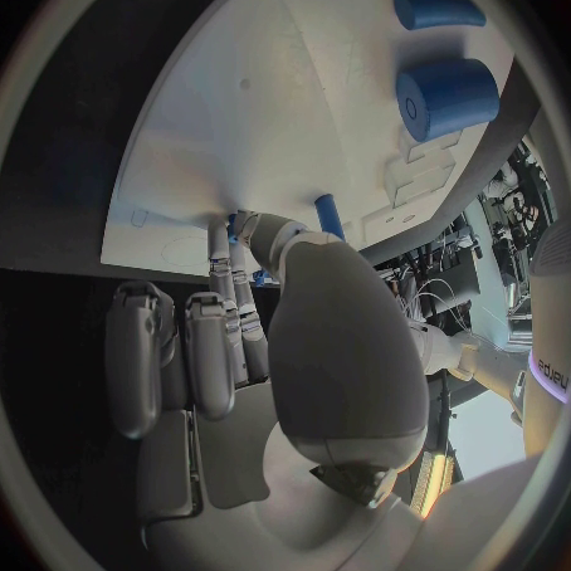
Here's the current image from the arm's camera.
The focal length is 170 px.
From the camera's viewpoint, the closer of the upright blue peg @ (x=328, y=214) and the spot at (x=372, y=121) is the spot at (x=372, y=121).
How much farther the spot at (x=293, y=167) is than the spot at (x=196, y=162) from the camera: 27 mm.
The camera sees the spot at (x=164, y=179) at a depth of 80 mm.
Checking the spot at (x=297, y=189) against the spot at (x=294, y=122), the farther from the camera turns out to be the spot at (x=297, y=189).
